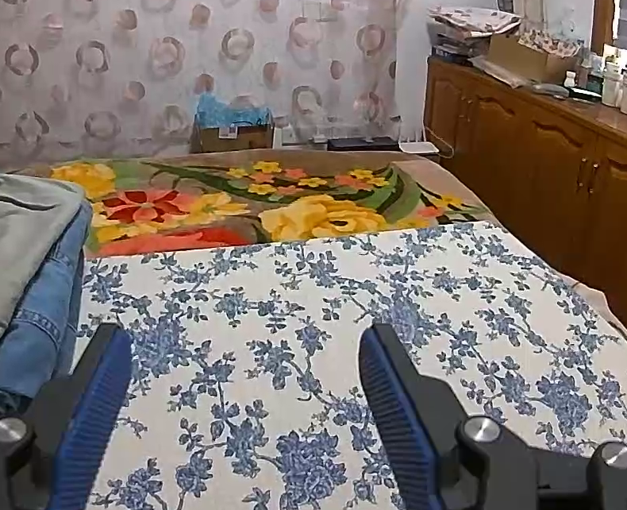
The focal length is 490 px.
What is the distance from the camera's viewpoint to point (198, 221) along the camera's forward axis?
3.884ft

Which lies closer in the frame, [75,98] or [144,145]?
[75,98]

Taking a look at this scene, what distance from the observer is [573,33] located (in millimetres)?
1798

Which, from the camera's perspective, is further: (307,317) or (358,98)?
(358,98)

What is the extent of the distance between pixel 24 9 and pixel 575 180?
2.279 meters

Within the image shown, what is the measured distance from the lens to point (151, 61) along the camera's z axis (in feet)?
6.320

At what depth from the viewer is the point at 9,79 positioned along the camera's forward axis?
5.714 feet

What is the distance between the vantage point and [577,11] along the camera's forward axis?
173.8 centimetres

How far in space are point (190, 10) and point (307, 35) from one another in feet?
1.780

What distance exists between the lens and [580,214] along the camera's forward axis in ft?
4.956

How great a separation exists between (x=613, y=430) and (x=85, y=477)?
415 millimetres

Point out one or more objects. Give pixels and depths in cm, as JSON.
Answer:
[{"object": "floral blanket", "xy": [251, 198], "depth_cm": 131.0}, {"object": "blue-flowered board", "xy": [291, 397], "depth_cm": 37.1}]

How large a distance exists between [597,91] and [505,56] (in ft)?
1.387

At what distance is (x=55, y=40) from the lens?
5.684ft

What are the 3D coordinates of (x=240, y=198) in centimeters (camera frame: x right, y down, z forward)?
(-19.6, -15.1, 130.6)

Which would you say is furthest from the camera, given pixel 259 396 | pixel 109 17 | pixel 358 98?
pixel 358 98

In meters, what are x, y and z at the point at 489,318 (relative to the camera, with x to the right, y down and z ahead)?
(0.178, 0.065, 0.468)

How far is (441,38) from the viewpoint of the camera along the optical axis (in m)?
2.181
